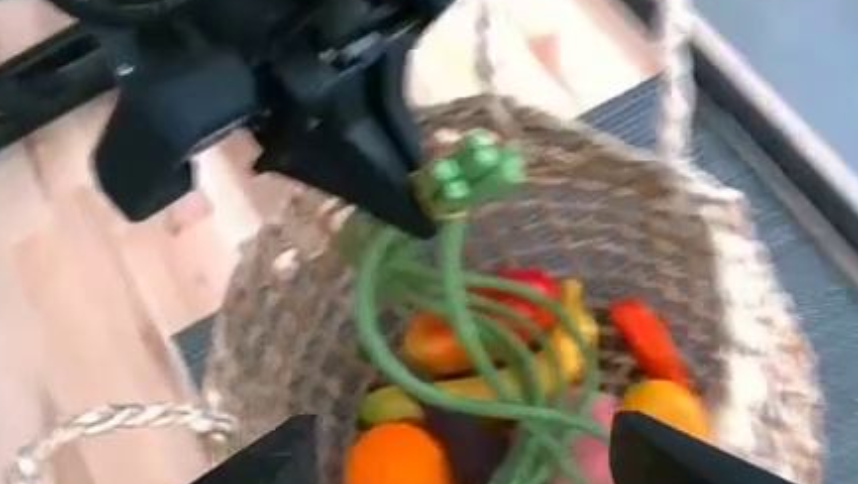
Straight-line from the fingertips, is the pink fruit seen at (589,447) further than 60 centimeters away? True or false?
False

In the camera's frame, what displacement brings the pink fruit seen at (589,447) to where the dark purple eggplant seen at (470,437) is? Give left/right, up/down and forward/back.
Left 7.2 centimeters, up 0.4 centimeters, forward 1.2 centimeters

